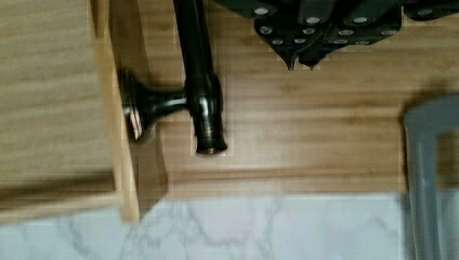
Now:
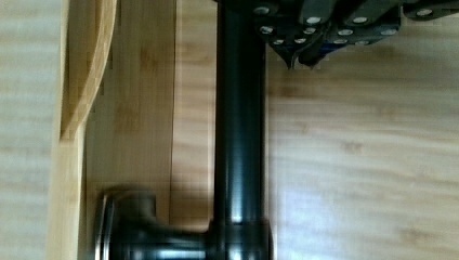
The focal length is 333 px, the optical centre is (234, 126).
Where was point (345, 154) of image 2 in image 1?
[245, 47]
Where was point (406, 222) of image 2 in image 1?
[284, 81]
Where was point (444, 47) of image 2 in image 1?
out of view
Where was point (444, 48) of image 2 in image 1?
out of view
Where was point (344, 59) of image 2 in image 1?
out of view
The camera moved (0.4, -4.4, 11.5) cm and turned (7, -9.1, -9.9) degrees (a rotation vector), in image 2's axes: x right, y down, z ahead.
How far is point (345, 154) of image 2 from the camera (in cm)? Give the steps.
Same point in image 1: (245, 47)
Lens distortion: small
Without the rotation = (245, 47) rotated by (-7, 9.1, 9.9) degrees = (308, 95)
Disparity in y = 95 - 154 = -59 px
Pixels from centre = 95 - 126 = -31 px
Depth = (focal length × move down - pixels from centre × move ahead) / disparity = (333 × (-4.4) - (-31) × 11.5) / (-59) = (-1465.2 - (-356.5)) / (-59) = -1108.7 / (-59) = 18.8 cm
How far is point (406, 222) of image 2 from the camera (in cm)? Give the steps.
Same point in image 1: (284, 81)
Lens distortion: small
Without the rotation = (284, 81) rotated by (-7, 9.1, 9.9) degrees = (343, 135)
Disparity in y = 135 - 222 = -87 px
Pixels from centre = 135 - 126 = 9 px
Depth = (focal length × move down - pixels from centre × move ahead) / disparity = (333 × (-4.4) - 9 × 11.5) / (-87) = (-1465.2 - 103.5) / (-87) = -1568.7 / (-87) = 18.0 cm
